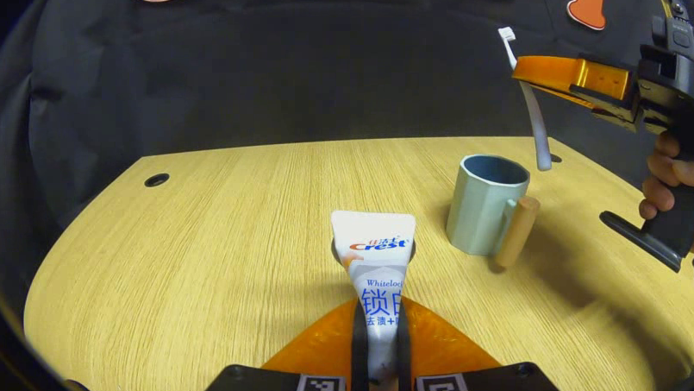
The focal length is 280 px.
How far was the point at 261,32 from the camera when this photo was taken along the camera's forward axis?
51.2cm

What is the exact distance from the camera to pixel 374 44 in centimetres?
55.3

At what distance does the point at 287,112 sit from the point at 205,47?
0.974 feet

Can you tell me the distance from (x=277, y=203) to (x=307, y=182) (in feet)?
0.291

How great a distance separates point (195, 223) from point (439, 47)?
69.8 cm

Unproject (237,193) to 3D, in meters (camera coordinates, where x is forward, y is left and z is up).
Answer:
(0.540, 0.228, 0.002)

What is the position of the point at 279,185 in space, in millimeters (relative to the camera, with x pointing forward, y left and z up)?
(561, 140, 23)

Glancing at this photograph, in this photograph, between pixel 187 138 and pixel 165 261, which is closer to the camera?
pixel 165 261

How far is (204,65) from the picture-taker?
0.546 meters

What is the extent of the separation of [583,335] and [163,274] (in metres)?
0.611

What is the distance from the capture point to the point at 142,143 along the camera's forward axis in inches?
26.15

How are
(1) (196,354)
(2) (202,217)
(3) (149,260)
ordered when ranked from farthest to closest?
(2) (202,217), (3) (149,260), (1) (196,354)

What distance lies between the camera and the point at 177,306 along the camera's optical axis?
0.991 feet

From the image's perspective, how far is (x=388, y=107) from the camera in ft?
2.184

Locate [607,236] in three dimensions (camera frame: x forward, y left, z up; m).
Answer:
(0.361, -0.512, -0.104)

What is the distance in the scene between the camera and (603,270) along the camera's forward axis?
0.293 m

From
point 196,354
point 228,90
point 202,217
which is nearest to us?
point 196,354

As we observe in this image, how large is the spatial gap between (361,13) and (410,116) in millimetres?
332

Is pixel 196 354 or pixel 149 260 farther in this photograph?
pixel 149 260

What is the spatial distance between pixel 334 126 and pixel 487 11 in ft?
1.776

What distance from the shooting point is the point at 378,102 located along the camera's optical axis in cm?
65.5

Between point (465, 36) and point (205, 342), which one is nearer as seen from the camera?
point (205, 342)

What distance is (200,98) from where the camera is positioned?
0.605m
